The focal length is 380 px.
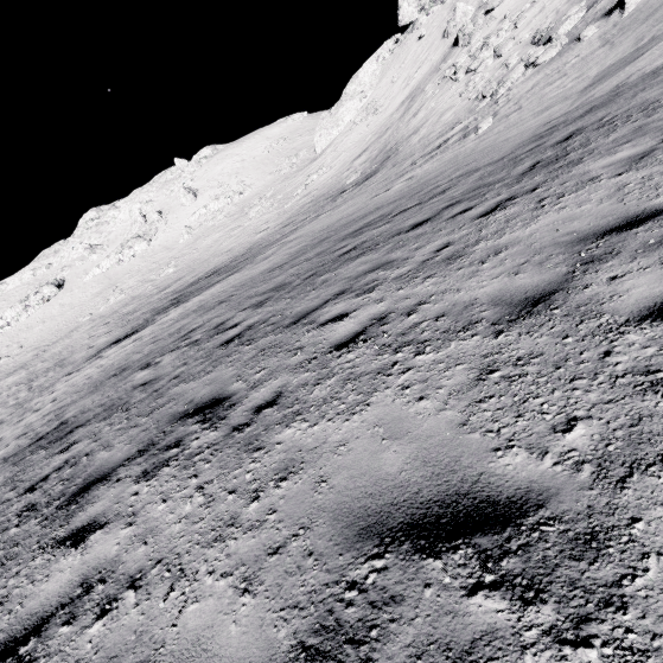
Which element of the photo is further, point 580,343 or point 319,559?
point 580,343

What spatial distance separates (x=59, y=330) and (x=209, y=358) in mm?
51729

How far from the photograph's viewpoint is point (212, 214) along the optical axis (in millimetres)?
54046

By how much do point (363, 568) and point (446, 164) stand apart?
17.2 meters

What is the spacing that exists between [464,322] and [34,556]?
5207 mm

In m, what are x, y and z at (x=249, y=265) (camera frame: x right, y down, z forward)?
(-4.72, -3.84, 22.02)

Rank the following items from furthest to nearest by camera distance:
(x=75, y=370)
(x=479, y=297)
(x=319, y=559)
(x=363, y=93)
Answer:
(x=363, y=93) → (x=75, y=370) → (x=479, y=297) → (x=319, y=559)

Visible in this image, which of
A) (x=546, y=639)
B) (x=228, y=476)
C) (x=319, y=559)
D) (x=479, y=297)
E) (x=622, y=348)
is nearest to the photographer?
(x=546, y=639)

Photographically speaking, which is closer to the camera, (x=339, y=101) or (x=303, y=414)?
(x=303, y=414)

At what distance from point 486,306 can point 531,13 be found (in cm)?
3039

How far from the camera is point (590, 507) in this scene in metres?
1.86

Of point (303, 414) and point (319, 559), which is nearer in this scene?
point (319, 559)

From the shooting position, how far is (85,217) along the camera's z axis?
70.7 m

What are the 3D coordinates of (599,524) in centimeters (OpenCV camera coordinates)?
(126, 91, 177)

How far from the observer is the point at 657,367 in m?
2.39

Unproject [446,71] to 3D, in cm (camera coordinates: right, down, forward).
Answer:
(895, -2017, 2973)

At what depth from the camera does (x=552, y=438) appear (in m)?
2.30

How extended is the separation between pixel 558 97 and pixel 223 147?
219 ft

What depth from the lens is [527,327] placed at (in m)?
3.42

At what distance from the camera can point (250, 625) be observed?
2152mm

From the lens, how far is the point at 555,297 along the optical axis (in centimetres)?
364

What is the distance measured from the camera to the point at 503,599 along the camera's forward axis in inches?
66.5

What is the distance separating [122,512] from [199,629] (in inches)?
83.8
